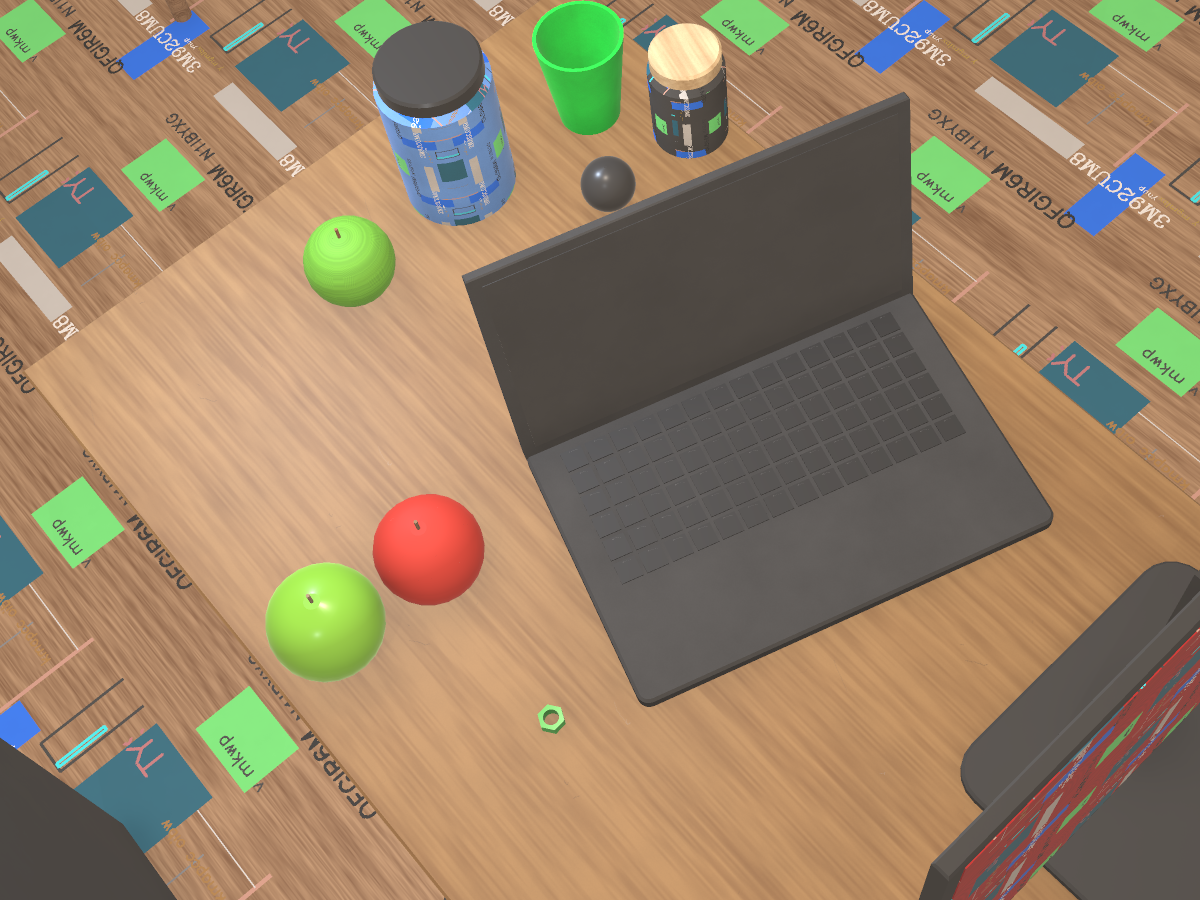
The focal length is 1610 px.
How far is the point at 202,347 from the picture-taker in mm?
1238

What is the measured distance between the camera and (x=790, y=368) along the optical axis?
1162 mm

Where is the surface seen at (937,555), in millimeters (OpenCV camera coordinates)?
(227, 71, 1085)

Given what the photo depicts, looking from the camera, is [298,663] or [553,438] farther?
[553,438]

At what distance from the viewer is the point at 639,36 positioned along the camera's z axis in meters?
2.35

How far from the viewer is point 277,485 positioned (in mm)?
1176

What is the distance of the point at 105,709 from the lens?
1947 mm

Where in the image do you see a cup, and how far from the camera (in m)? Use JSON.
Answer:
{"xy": [578, 47], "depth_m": 1.278}

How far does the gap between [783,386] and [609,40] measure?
31.9 centimetres

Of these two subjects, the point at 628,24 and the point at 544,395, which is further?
the point at 628,24

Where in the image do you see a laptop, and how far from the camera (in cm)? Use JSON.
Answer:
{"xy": [749, 405], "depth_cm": 115.2}

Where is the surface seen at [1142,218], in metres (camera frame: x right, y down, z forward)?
(0.713, -0.304, 2.119)

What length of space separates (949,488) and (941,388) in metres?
0.08

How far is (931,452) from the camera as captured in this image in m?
1.12

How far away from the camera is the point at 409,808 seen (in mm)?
1054

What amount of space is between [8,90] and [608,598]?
1.73 m

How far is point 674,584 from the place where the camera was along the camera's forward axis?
109.5 cm

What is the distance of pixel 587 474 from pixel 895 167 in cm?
29.8

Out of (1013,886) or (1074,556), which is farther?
(1074,556)
